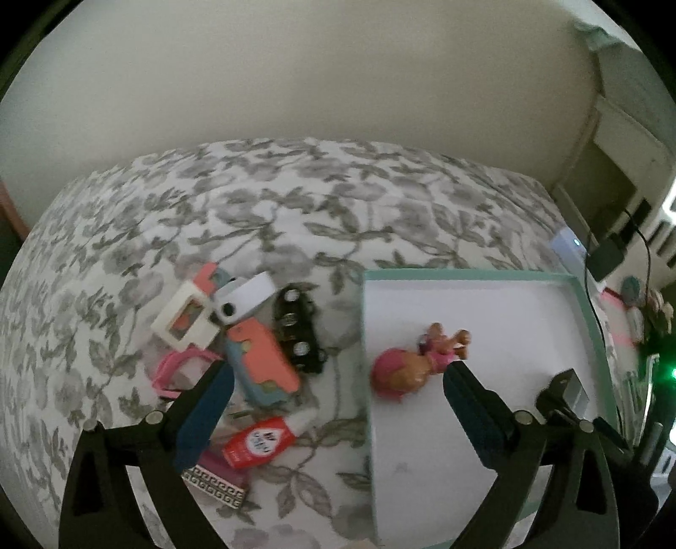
1. Find the distance between the spot at (316, 365) and the camera.
A: 13cm B: 9cm C: 26cm D: 18cm
D
2. What's the camera's distance to the spot at (211, 495)?
A: 13cm B: 7cm C: 3cm
A
3. What is the distance between the spot at (478, 211) and the spot at (183, 131), measured point to point?
A: 57cm B: 245cm C: 118cm
A
4. How far would I have to move to get from the spot at (248, 315) to the spot at (316, 365) in a straight line?
A: 7cm B: 3cm C: 4cm
A
